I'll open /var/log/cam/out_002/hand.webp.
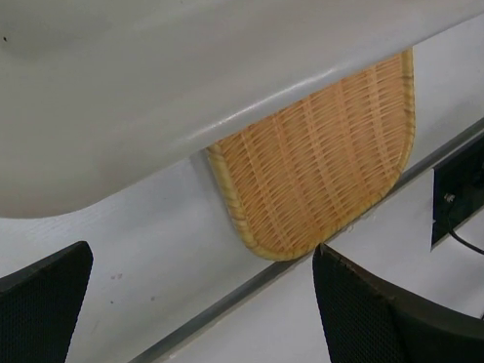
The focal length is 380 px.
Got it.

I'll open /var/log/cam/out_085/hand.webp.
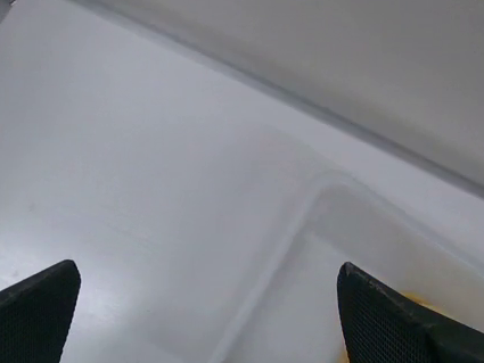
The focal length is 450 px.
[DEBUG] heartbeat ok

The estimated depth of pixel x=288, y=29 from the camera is five hundred sixty-one millimetres.
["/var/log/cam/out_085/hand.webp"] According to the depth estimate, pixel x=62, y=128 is five hundred seventy millimetres from the camera.
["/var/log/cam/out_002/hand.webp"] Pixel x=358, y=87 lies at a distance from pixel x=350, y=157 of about sixty-two millimetres.
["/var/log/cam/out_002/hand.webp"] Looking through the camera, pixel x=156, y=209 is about two hundred seventy-eight millimetres away.
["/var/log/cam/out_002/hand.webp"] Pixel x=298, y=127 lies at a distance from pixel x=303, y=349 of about two hundred sixty-six millimetres.
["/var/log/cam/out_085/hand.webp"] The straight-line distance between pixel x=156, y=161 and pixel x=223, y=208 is one hundred eight millimetres.
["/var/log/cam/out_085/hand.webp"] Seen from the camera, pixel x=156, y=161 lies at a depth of five hundred eighty-five millimetres.
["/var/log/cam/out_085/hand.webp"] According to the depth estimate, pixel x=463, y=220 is six hundred sixty-five millimetres from the camera.
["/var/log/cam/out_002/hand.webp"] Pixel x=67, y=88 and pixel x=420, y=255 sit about four hundred fifty-seven millimetres from each other.
